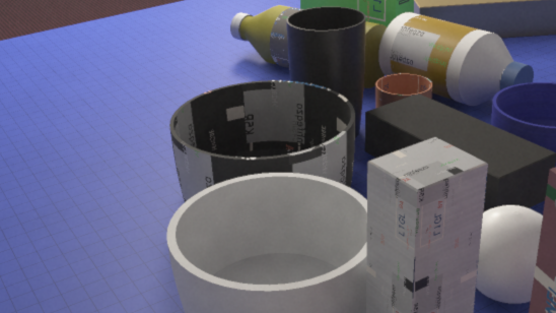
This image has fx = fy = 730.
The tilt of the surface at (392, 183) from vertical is 1°.
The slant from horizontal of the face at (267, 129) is 85°.
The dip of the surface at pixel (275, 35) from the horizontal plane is 67°.
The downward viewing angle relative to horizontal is 28°.
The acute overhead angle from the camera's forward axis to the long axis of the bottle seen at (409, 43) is 38°.
